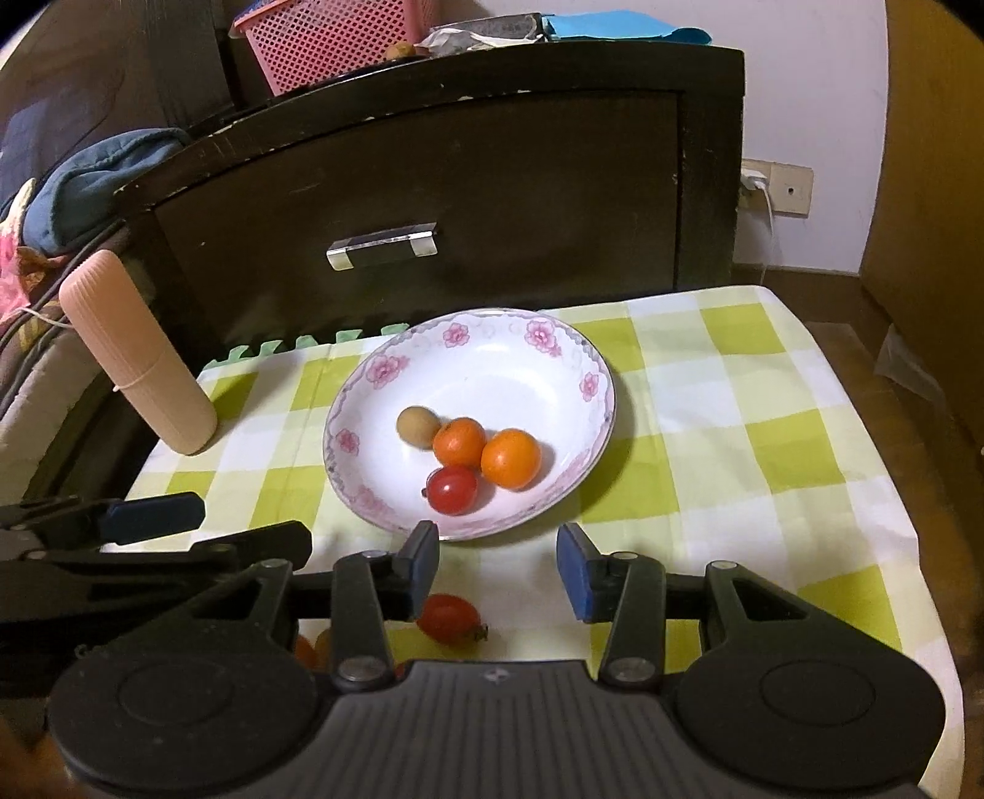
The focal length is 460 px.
Question: Suppose a fan blew on the tall pink ribbed cylinder at [139, 353] from the side that faces the centre of the picture. Which way would it get pushed, right or left?
Answer: Left

Question: If the red cherry tomato at [452, 488] and the tall pink ribbed cylinder at [139, 353] swapped places, which way would the tall pink ribbed cylinder at [139, 353] have to move across the image, right or left?
Answer: Right

